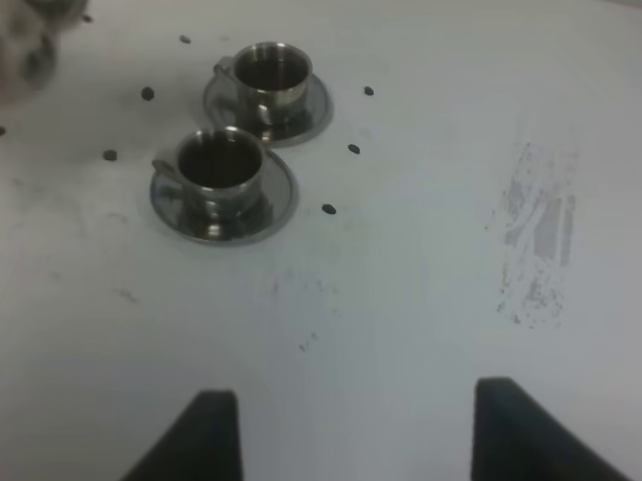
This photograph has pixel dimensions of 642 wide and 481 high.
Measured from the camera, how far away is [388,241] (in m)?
0.462

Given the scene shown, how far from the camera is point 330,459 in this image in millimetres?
363

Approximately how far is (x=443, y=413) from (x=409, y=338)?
0.161 ft

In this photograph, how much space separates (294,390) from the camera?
38.6 cm

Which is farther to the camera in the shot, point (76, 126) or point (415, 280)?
point (76, 126)

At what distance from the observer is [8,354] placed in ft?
1.280

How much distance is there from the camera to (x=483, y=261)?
0.455 m

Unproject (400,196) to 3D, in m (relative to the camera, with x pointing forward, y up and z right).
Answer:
(0.490, 0.031, 0.055)

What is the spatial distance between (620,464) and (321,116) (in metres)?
0.445

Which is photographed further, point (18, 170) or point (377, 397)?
point (18, 170)

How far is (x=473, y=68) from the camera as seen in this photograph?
1.952 feet

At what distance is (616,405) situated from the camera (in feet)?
1.283

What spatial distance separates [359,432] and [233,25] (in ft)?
1.279

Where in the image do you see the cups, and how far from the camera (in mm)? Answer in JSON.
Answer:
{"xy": [220, 164], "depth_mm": 468}

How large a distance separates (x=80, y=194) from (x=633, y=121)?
41.9cm

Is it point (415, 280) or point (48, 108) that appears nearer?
point (415, 280)

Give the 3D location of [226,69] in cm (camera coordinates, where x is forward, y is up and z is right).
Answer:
(52.3, 12.6, -7.0)

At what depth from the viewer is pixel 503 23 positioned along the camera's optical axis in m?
0.642
